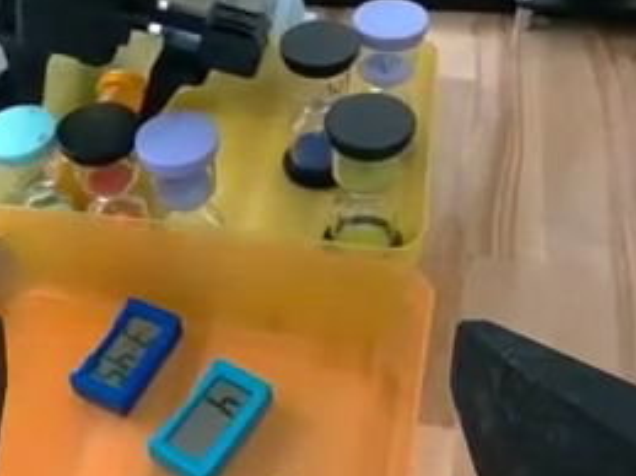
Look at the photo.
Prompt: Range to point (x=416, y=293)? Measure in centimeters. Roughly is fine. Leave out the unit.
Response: 40

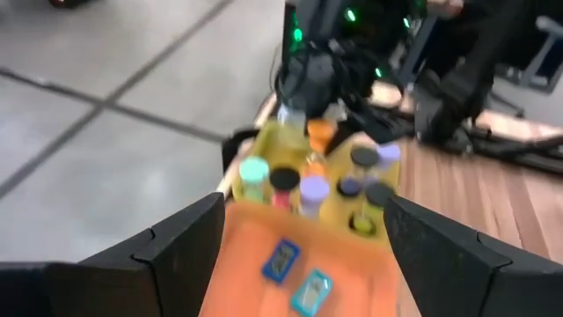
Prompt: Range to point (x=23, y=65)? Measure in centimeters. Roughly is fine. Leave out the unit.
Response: 207

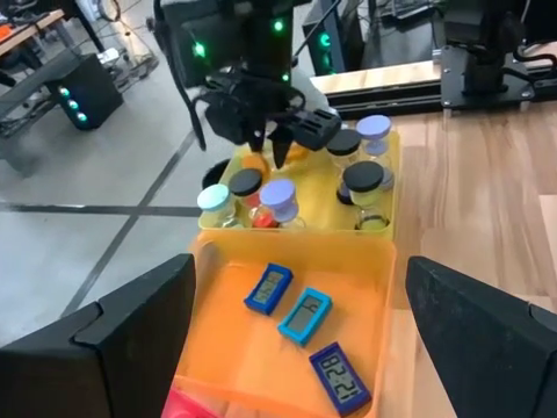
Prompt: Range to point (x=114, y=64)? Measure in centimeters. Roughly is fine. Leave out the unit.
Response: 381

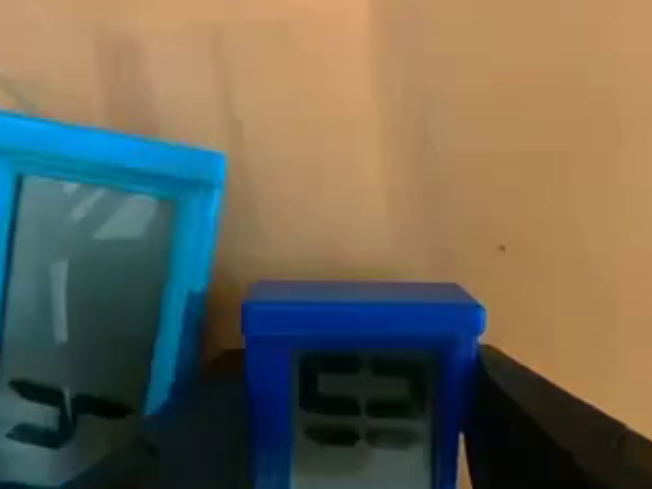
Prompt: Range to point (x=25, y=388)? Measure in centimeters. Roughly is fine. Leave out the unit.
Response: 9

